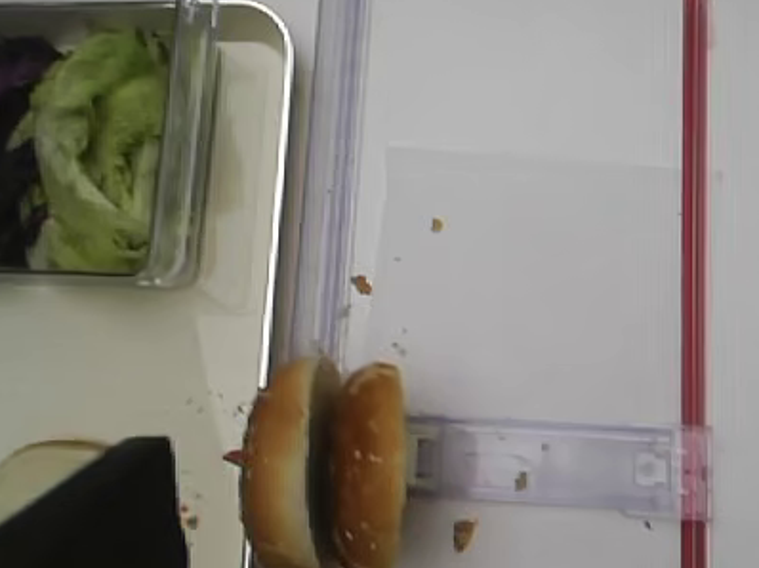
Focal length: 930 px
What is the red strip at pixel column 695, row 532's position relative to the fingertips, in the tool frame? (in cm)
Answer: You'd move 8.1 centimetres to the right, 17.8 centimetres down and 22.2 centimetres forward.
